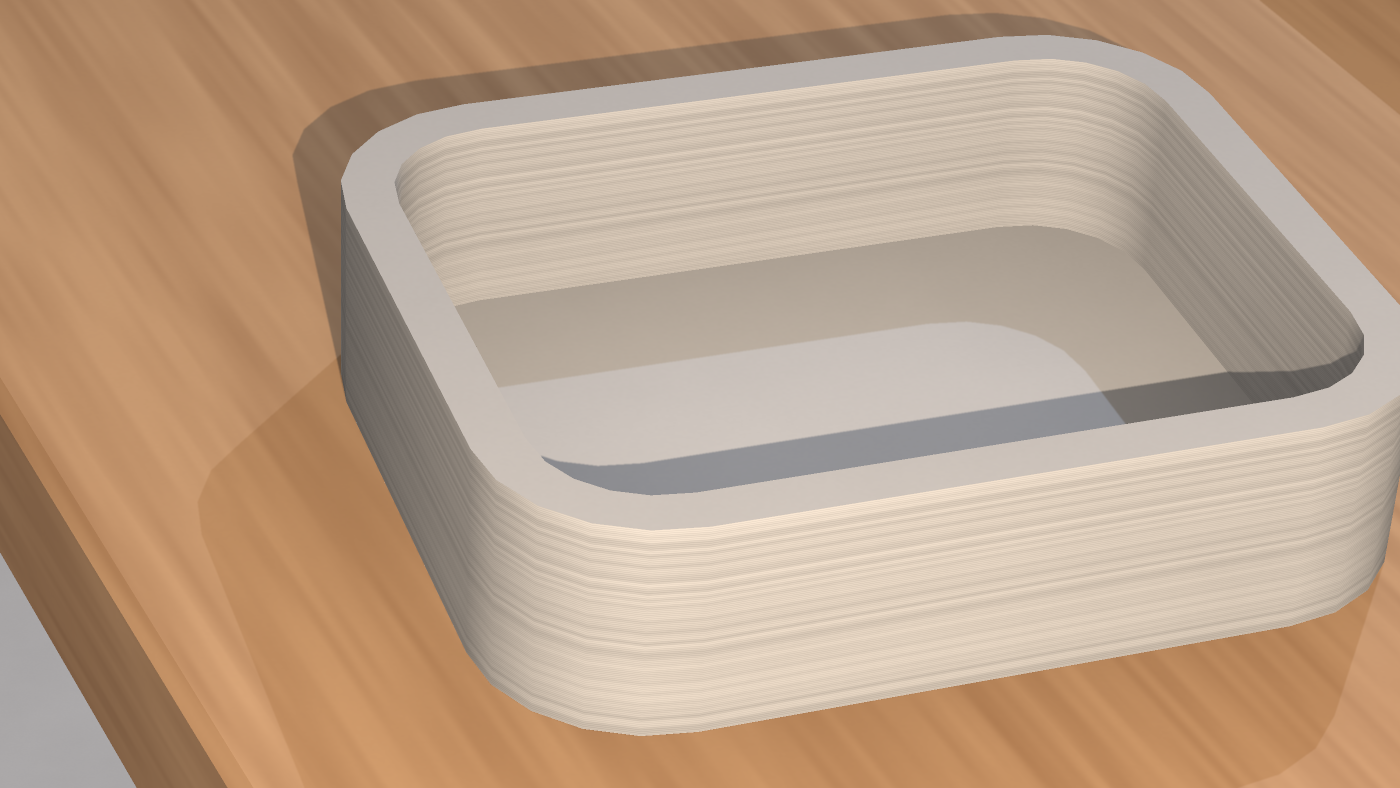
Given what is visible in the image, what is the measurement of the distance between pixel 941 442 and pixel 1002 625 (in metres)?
0.048

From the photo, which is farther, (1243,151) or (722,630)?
(1243,151)

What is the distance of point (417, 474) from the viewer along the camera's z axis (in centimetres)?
50.5

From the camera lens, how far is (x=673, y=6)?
0.640 metres

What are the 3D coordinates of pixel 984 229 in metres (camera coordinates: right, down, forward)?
(0.042, -0.024, 0.580)

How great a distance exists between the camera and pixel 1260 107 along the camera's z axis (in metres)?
0.621

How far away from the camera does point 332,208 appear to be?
58.2cm

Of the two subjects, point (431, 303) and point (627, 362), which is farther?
point (627, 362)

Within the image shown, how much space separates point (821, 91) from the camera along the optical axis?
0.557 m

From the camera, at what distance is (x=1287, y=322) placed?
1.743 ft

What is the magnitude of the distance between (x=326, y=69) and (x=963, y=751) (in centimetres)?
18.7

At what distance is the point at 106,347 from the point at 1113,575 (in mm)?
148

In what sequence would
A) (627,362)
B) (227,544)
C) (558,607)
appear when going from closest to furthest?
1. (558,607)
2. (227,544)
3. (627,362)

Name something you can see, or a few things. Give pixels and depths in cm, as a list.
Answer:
- tray (857,341): 55.3 cm

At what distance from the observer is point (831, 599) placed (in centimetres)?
47.9

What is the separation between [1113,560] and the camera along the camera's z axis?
1.610 ft

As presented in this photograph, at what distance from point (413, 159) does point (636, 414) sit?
46 millimetres

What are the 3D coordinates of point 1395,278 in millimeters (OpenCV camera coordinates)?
(102, -17, 580)
